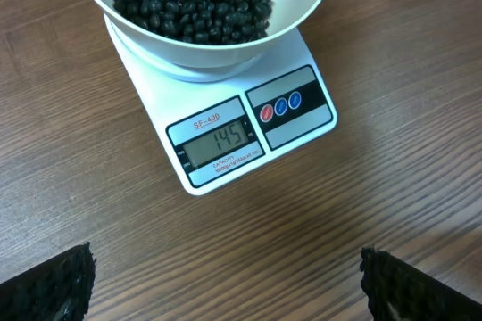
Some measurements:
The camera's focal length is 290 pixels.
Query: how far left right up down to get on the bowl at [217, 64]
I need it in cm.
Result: left by 1.1; up by 4.5
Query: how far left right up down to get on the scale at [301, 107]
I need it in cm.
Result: right by 5.9; up by 0.2
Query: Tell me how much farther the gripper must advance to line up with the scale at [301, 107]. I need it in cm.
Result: 17.9
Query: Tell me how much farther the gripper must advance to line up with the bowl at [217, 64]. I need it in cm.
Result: 12.8
